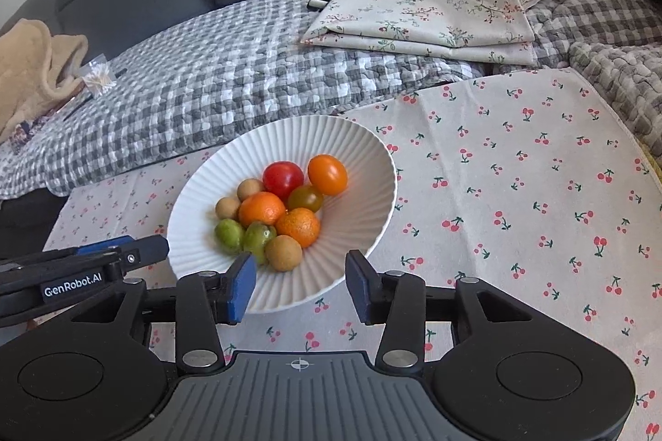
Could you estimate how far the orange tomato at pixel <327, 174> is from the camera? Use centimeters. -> The orange tomato at pixel <327, 174> sits about 29.0 centimeters away.
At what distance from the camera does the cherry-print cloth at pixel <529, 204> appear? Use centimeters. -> Estimated at 23.9 centimeters.
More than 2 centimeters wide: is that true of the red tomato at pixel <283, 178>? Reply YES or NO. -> YES.
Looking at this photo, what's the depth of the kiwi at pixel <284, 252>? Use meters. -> Looks like 0.251 meters.
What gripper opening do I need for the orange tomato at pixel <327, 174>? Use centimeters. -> About 3.4 centimeters, judging by the image.
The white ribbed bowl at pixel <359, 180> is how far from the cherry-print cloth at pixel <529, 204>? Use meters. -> roughly 0.151 meters
